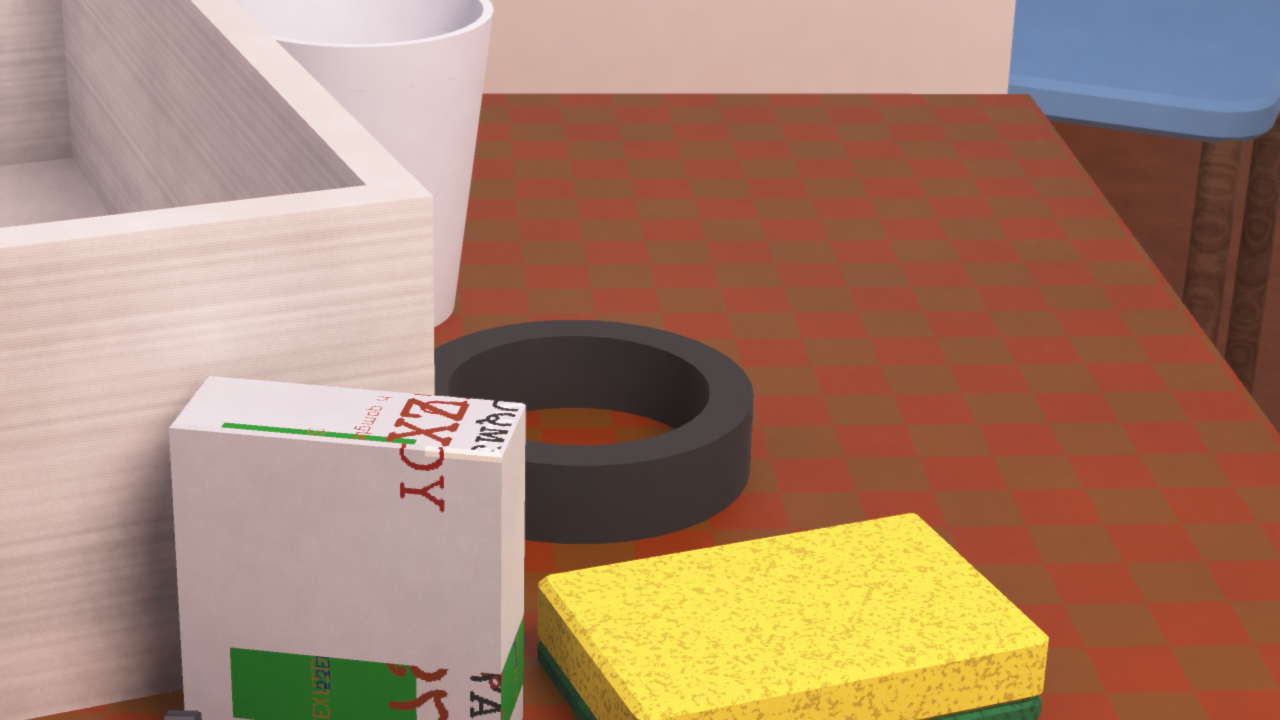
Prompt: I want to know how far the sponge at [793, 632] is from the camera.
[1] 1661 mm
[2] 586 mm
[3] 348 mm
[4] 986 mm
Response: [2]

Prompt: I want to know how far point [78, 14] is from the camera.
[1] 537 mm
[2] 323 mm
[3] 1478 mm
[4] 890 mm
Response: [4]

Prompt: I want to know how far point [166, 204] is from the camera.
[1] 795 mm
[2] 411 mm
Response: [1]

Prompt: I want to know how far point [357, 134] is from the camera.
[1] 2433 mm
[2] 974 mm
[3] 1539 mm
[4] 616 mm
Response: [4]

